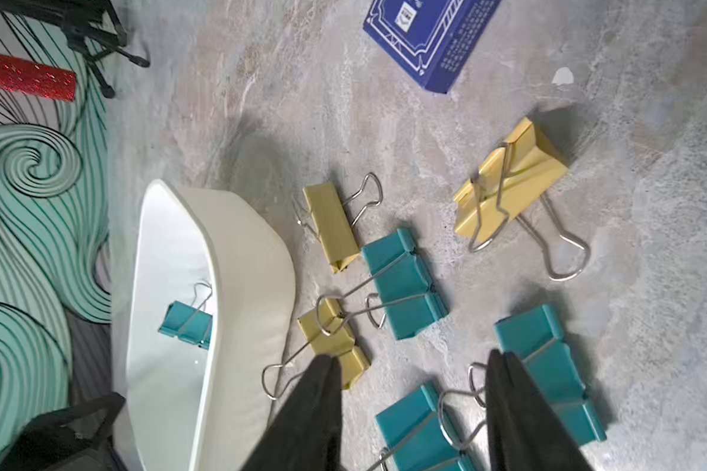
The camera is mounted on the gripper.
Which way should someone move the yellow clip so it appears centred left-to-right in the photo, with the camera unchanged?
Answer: left
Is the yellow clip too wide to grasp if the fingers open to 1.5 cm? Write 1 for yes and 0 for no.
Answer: 1
